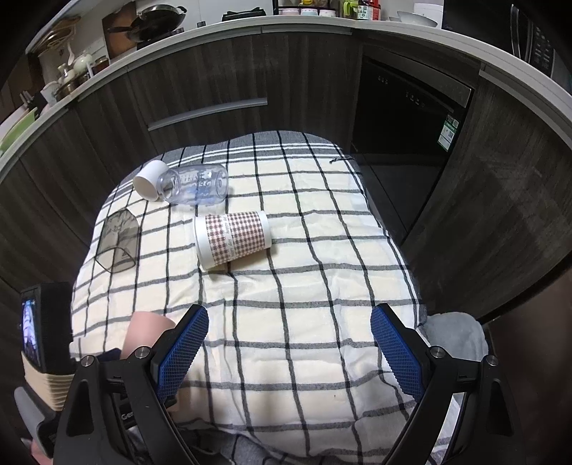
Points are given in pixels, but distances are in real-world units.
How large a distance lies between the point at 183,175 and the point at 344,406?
396 millimetres

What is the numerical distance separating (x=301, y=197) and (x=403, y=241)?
49.1 cm

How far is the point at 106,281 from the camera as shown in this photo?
274 millimetres

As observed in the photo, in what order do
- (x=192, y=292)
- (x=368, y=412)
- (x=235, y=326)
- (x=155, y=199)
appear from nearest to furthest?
1. (x=368, y=412)
2. (x=235, y=326)
3. (x=192, y=292)
4. (x=155, y=199)

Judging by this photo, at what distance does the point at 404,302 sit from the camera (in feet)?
0.819

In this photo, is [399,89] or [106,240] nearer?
[106,240]

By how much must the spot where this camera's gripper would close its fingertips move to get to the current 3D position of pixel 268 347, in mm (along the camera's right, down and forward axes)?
(-25, 77, 100)

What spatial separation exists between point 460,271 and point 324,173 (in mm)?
392

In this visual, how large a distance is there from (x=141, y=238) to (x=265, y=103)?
79.0 centimetres

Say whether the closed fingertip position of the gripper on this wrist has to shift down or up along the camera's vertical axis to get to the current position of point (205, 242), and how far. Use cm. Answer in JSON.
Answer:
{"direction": "up", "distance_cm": 4.1}

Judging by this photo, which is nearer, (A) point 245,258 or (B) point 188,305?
(B) point 188,305

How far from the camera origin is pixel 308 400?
7.57 inches

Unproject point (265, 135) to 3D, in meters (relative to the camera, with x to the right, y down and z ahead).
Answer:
(-0.058, -0.268, 0.485)

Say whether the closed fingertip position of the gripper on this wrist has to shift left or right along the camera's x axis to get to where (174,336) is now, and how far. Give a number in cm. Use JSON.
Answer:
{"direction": "left", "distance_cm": 5.1}

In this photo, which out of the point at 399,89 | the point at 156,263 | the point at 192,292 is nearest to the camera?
the point at 192,292

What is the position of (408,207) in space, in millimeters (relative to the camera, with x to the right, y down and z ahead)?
(374, -119, 613)

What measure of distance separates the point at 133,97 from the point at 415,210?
1207 mm

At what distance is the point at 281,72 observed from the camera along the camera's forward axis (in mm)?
694

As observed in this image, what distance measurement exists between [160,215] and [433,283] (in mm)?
685

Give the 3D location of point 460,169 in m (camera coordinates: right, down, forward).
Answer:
(0.371, -0.165, 0.348)

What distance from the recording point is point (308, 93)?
784mm

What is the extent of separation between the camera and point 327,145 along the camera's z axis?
1.489ft

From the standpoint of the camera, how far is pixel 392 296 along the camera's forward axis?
256mm

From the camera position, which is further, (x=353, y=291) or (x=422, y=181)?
(x=422, y=181)

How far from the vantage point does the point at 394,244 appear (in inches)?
11.91

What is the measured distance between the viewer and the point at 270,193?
1.205 ft

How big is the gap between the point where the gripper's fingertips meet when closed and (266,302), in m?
0.138
